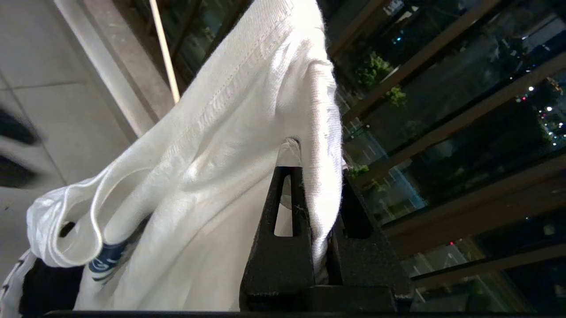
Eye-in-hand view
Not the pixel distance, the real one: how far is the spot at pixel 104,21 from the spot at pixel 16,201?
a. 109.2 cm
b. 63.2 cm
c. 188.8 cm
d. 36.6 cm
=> b
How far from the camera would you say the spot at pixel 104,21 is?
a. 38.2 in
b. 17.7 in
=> a
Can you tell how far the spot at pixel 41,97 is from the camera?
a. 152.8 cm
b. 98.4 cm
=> b
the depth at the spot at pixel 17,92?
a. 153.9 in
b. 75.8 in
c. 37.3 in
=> c
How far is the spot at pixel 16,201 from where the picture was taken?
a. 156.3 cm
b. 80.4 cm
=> b
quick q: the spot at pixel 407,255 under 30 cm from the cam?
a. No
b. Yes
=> a
